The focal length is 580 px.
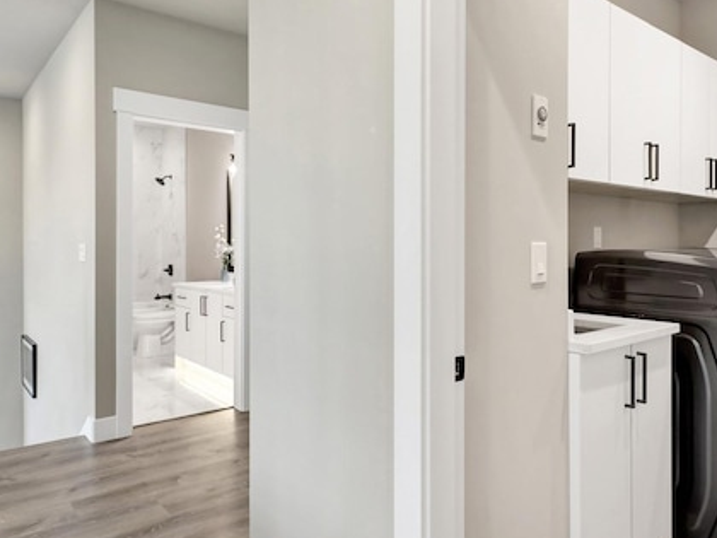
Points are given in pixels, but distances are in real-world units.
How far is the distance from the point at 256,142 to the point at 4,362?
4987mm

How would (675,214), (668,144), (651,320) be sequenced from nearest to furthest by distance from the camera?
(651,320), (668,144), (675,214)

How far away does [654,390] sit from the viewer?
6.21ft

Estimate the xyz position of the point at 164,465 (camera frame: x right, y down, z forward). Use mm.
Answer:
(-1034, 1053, 3119)

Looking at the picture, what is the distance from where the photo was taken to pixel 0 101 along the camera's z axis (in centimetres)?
568

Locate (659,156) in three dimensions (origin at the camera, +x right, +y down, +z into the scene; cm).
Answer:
(136, -51, 261)

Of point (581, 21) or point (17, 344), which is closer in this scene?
point (581, 21)

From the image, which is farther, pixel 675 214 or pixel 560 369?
pixel 675 214

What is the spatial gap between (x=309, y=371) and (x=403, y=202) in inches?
21.8

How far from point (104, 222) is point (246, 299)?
102 cm

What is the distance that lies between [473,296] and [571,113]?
1179 mm

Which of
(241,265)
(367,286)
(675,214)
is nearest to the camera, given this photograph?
(367,286)

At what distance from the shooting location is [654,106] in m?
2.58

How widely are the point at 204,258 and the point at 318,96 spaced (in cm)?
543

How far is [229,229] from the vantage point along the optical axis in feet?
21.2

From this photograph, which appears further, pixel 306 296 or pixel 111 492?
pixel 111 492

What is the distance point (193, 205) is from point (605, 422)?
5665mm

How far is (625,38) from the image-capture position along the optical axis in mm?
2412

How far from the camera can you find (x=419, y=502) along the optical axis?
1181 mm

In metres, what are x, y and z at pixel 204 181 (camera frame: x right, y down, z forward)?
(-1.70, -0.96, 6.62)

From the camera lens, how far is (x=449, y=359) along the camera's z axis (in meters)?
1.22

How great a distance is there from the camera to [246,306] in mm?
4063

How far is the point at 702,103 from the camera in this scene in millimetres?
2930
